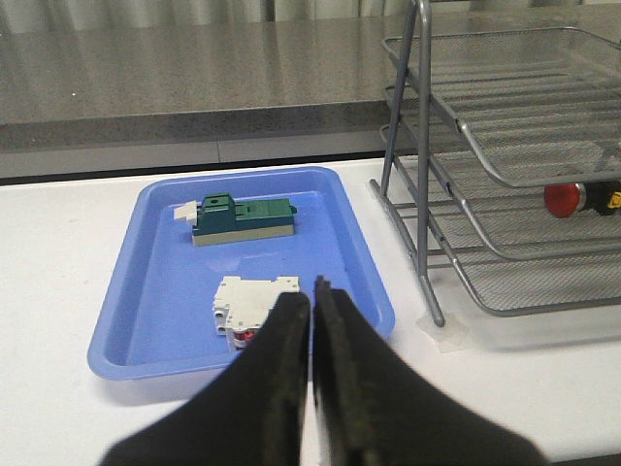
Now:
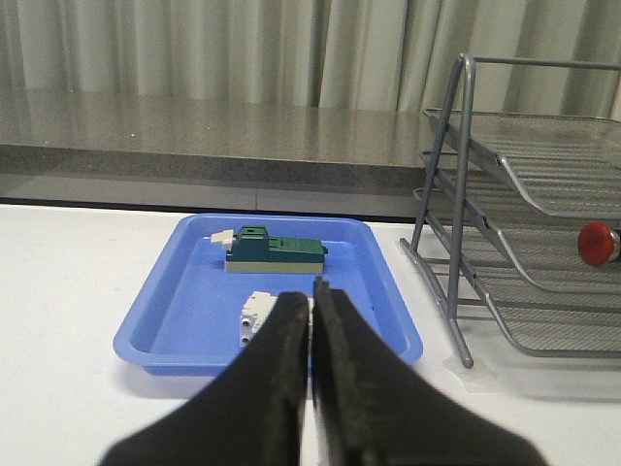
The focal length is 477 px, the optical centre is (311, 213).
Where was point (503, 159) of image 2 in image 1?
[463, 126]
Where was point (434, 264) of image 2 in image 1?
[403, 209]
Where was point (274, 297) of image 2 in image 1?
[244, 282]
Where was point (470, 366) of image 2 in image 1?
[442, 325]
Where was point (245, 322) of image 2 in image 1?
[219, 314]
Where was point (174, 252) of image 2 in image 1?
[138, 234]
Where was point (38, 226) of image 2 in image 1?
out of view
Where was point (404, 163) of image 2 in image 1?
[368, 96]
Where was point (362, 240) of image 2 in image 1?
[331, 191]
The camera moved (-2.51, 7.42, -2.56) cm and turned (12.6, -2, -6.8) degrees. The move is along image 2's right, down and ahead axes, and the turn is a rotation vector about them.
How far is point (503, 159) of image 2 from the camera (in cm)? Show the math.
Match in image 1: (463, 126)
Lens distortion: small
Corrected for the turn = (463, 126) rotated by (-12.6, 2, 6.8) degrees = (483, 251)
Parallax in y = 251 - 159 = 92 px
Pixels from centre = 251 - 213 = 38 px
Depth = (focal length * move down - pixels from centre * move ahead) / parallax = (477 * 7.42 - 38 * (-2.56)) / 92 = (3539.34 - (-97.28)) / 92 = 3636.62 / 92 = 39.5 cm
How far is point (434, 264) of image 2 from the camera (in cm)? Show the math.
Match in image 1: (403, 209)
Lens distortion: small
Corrected for the turn = (403, 209) rotated by (-12.6, 2, 6.8) degrees = (416, 328)
Parallax in y = 328 - 264 = 64 px
Pixels from centre = 328 - 213 = 115 px
Depth = (focal length * move down - pixels from centre * move ahead) / parallax = (477 * 7.42 - 115 * (-2.56)) / 64 = (3539.34 - (-294.4)) / 64 = 3833.74 / 64 = 59.9 cm
